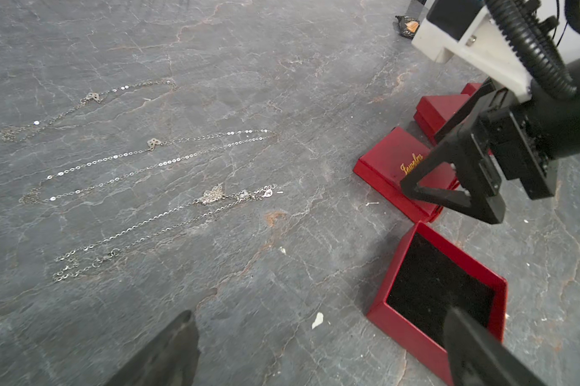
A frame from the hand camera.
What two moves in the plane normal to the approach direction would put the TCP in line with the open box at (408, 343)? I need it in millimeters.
right: 61 millimetres, down: 107 millimetres
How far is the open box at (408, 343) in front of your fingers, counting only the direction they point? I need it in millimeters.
about 59 millimetres
